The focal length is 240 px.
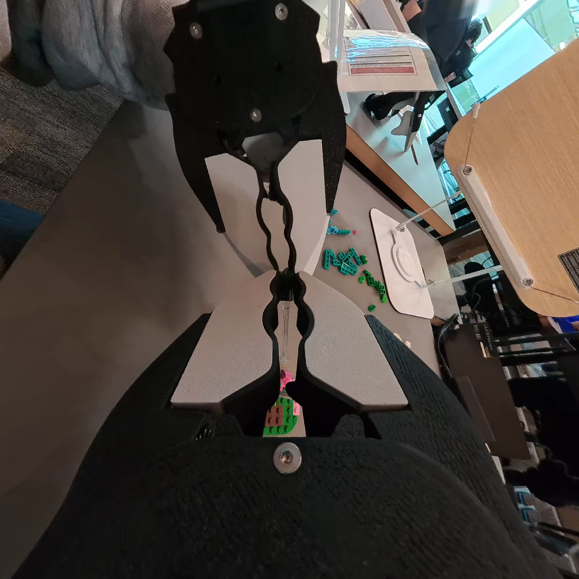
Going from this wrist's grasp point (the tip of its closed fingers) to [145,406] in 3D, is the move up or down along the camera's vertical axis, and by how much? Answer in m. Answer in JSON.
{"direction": "down", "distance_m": 0.039}

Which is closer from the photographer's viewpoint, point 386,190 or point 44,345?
point 44,345

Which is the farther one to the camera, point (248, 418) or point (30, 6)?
point (30, 6)

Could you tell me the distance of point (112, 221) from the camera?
0.653 feet

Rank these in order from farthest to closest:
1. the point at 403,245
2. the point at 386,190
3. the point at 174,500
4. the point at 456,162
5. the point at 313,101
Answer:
the point at 386,190
the point at 403,245
the point at 456,162
the point at 313,101
the point at 174,500

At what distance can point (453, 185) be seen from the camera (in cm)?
413.5

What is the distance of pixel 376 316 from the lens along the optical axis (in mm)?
389

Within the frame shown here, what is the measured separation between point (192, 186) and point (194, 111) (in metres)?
0.035

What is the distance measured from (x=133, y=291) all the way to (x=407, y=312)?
427 millimetres

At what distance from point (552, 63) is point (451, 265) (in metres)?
2.915

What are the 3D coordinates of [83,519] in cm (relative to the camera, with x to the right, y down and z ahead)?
(-3.8, 4.3, 4.5)

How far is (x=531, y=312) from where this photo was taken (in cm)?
139.1

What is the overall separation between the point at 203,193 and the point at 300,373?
113mm

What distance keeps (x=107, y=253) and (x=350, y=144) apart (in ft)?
1.545

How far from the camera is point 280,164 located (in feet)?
0.433

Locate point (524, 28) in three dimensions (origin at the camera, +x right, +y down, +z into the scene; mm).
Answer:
(3631, -4041, 3757)

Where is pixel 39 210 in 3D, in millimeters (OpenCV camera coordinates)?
(-787, -249, 765)

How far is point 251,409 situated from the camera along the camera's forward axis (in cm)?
7.0

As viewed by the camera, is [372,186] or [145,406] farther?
[372,186]

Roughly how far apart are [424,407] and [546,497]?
2.254 meters

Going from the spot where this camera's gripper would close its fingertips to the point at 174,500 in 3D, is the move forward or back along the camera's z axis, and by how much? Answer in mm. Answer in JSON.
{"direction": "back", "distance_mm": 100}

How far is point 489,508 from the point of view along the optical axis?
0.152 feet

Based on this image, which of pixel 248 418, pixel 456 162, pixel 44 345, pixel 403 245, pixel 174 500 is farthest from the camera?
pixel 403 245

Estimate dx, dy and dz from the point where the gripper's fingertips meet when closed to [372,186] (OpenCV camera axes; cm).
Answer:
(18.8, -22.5, 40.5)

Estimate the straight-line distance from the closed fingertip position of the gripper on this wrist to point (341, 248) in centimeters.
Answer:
26.7

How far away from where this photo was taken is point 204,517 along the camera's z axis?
4.2 cm

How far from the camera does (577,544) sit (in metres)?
0.343
